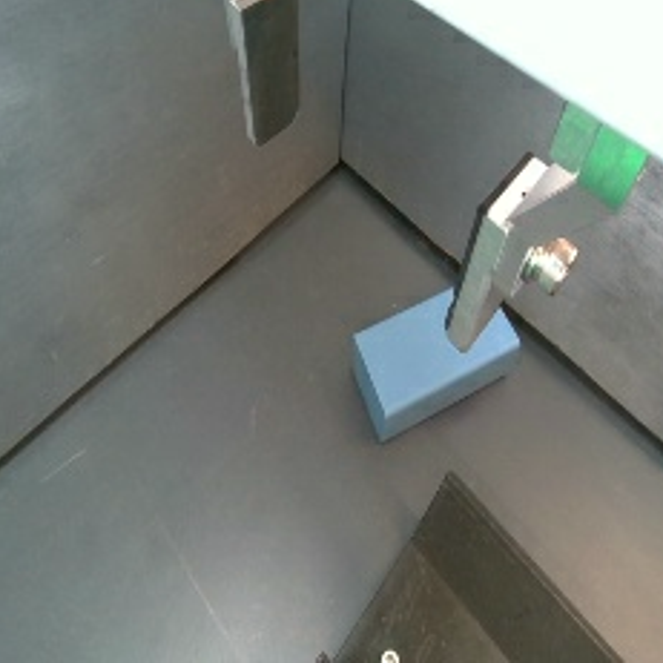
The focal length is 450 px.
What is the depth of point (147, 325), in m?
0.328
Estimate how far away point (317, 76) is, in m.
0.388
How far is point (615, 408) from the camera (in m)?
0.307
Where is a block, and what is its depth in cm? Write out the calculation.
Position in the image: (408, 371)
Edges: (362, 392), (506, 320)
Apparent span = sqrt((506 - 362)^2 + (392 - 320)^2) = 161 px
Physical span ≈ 10.3 cm
Depth = focal length * physical span / apparent span = 450 * 10.3 / 161 = 28.8 cm
